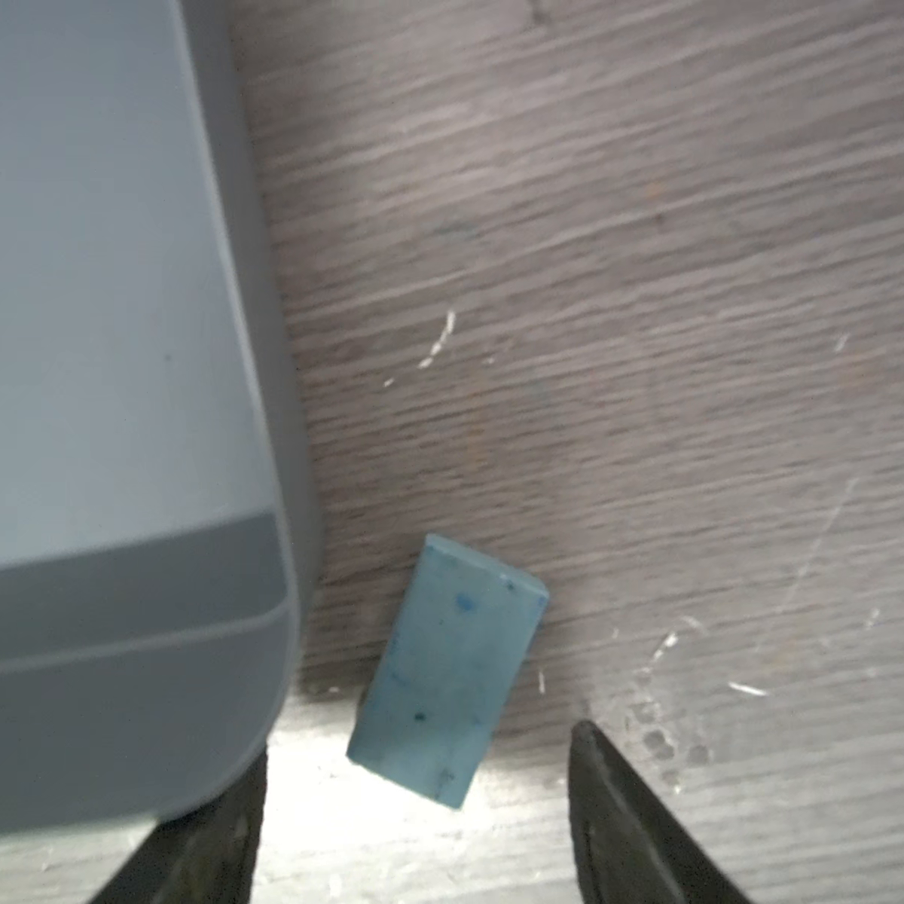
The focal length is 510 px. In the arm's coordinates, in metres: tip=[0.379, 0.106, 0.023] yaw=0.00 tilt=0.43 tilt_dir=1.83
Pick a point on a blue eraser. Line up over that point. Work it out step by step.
Blue eraser: at (449, 667)
Where the gripper would land: (436, 731)
Gap right in the image ≈ 0.002 m
Gap up in the image ≈ 0.012 m
Image right, in the arm's axes = (cos(yaw), sin(yaw)) = (cos(0.00), sin(0.00)) = (1.000, 0.000)
Image up, in the arm's axes = (-sin(yaw), cos(yaw)) = (0.000, 1.000)
Move = gap right × image right + gap up × image up = 0.002 × (1.000, 0.000) + 0.012 × (0.000, 1.000) = (0.002, 0.012) m
Goal = tip + move = (0.379, 0.106) + (0.002, 0.012) = (0.381, 0.118) m
Distance to move = √(0.002² + 0.012²) = 0.012 m
Already lined up (within 0.02 m)? 0.012 < 0.02, so yes
